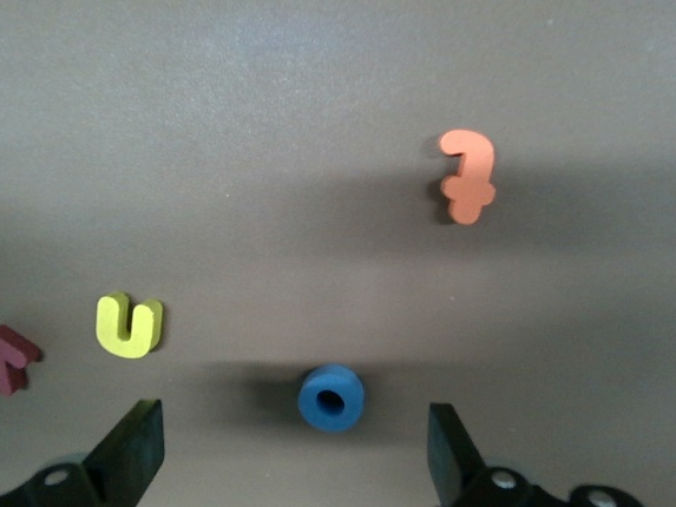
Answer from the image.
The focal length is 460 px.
Checking: how far is the spot at (103, 25) from my camera right now?
a) 15.8 centimetres b) 7.6 centimetres
a
Checking: how far is the spot at (96, 259) from my camera right now?
a) 17.9 centimetres b) 31.1 centimetres c) 10.3 centimetres d) 5.9 centimetres
a
Checking: how far is the spot at (151, 81) from my camera right now?
a) 16.1 centimetres b) 34.7 centimetres
a
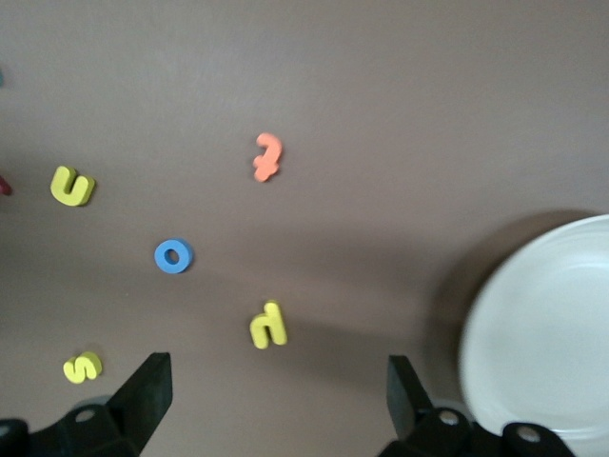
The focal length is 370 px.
Checking: how far is the spot at (134, 324) from my camera right now?
a) 28.0 centimetres b) 17.3 centimetres
a
Checking: how far is the spot at (518, 174) from my camera right now?
a) 53.7 centimetres b) 25.7 centimetres c) 12.3 centimetres d) 112.2 centimetres
b
Checking: how far is the spot at (593, 134) from my camera right now?
a) 55.2 centimetres b) 11.5 centimetres c) 5.3 centimetres d) 25.2 centimetres
d
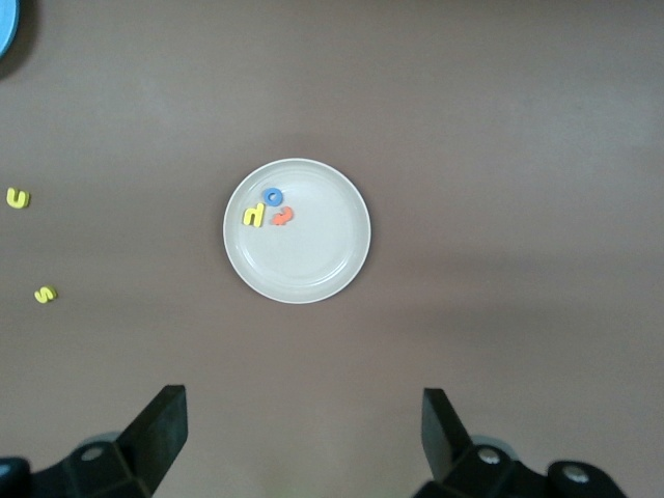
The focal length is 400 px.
Checking: how far is the spot at (504, 184) from my camera right now?
a) 140.2 centimetres b) 88.1 centimetres c) 223.1 centimetres d) 55.4 centimetres
d
Checking: how far is the spot at (227, 253) from my camera right now?
a) 54.5 centimetres b) 107.0 centimetres
a
Checking: how far is the spot at (172, 38) from my camera right now?
a) 51.3 centimetres b) 184.3 centimetres c) 97.3 centimetres d) 27.1 centimetres
a
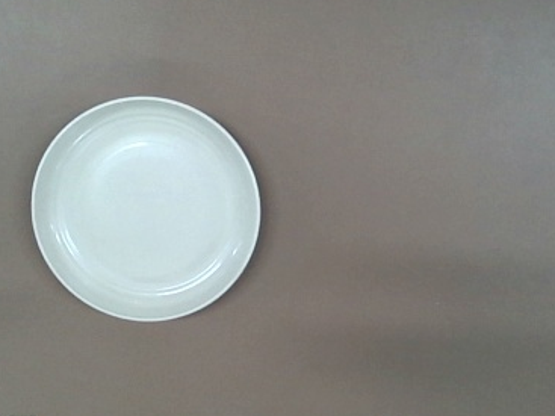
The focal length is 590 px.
Checking: how far is the spot at (168, 124) from my camera right now?
a) 26.6 centimetres b) 50.9 centimetres
b
Checking: how far is the spot at (298, 310) from my camera right now?
a) 55.1 centimetres b) 16.7 centimetres c) 100.0 centimetres d) 30.4 centimetres
a
Checking: how far is the spot at (406, 383) from my camera right now?
a) 56.8 centimetres b) 102.7 centimetres c) 31.4 centimetres
a
